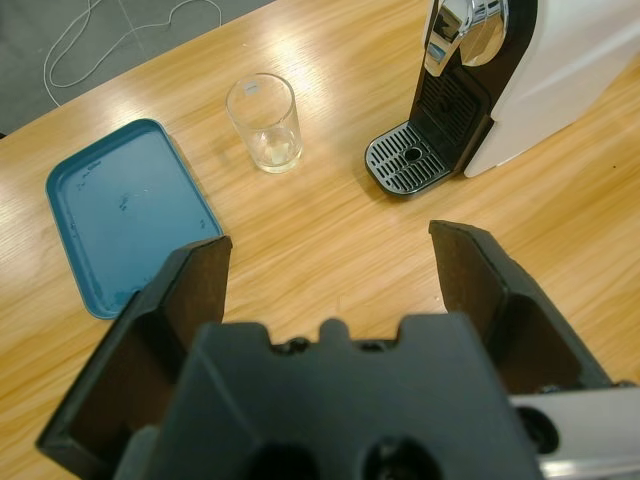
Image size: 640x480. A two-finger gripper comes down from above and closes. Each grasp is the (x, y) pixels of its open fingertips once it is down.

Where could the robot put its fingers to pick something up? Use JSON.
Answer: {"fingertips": [[227, 129], [303, 104]]}

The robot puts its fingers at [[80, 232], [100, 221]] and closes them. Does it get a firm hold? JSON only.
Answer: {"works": false, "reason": "misses"}

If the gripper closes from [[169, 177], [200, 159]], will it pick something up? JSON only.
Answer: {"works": true}

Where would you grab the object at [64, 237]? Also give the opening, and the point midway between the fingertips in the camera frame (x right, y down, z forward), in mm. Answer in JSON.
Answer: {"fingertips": [[61, 252], [80, 240]], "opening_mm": 28, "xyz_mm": [-313, -16, 359]}

